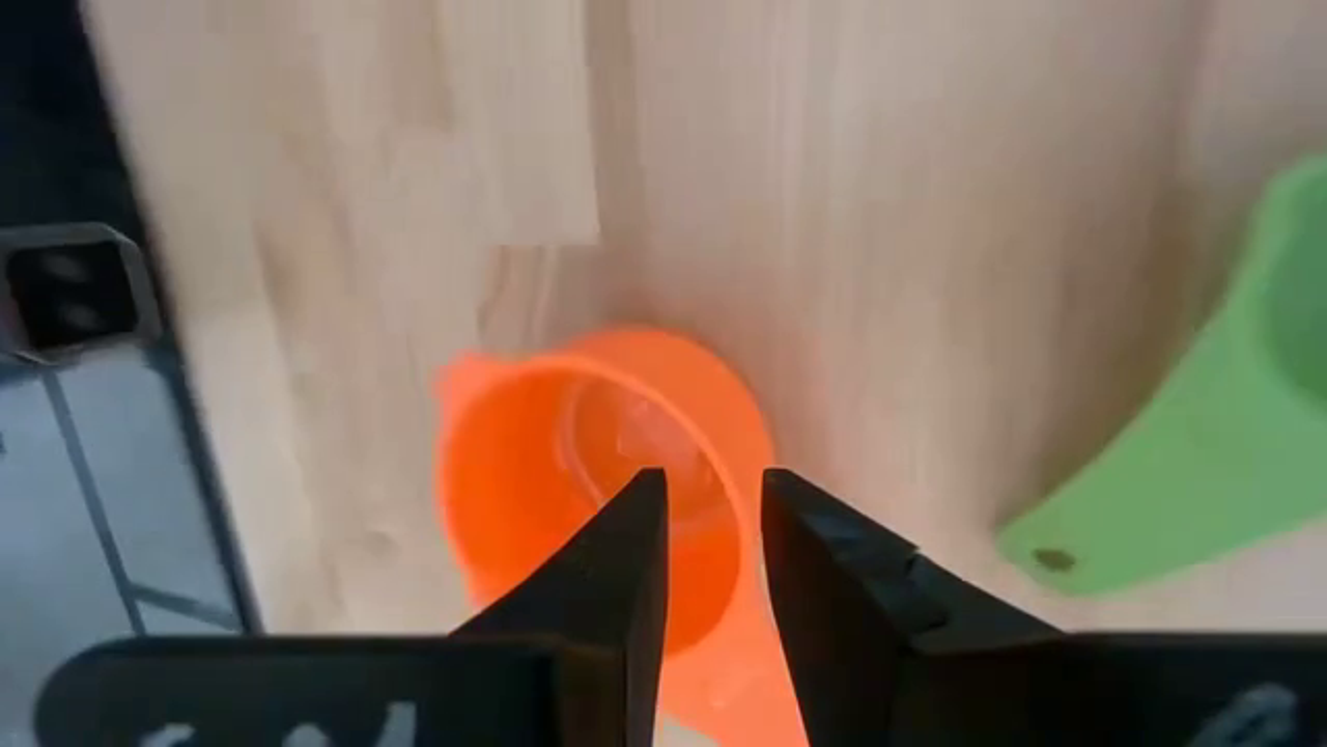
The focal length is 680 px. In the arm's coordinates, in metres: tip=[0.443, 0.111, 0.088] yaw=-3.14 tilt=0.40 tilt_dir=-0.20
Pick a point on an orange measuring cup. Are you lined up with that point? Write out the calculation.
Orange measuring cup: at (618, 413)
Going straight down, the gripper lands at: (818, 364)
Gap right in the image ≈ -0.056 m
Gap up in the image ≈ -0.019 m
Image right, in the arm's axes = (cos(yaw), sin(yaw)) = (cos(-3.14), sin(-3.14)) = (-1.000, -0.002)
Image up, in the arm's axes = (-sin(yaw), cos(yaw)) = (0.002, -1.000)
Move = gap right × image right + gap up × image up = -0.056 × (-1.000, -0.002) + (-0.019) × (0.002, -1.000) = (0.056, 0.019) m
Target = tip + move = (0.443, 0.111) + (0.056, 0.019) = (0.499, 0.130) m
Length of the move = √(0.056² + 0.019²) = 0.059 m
Lined up (within 0.02 m)? 0.059 ≥ 0.02, so no
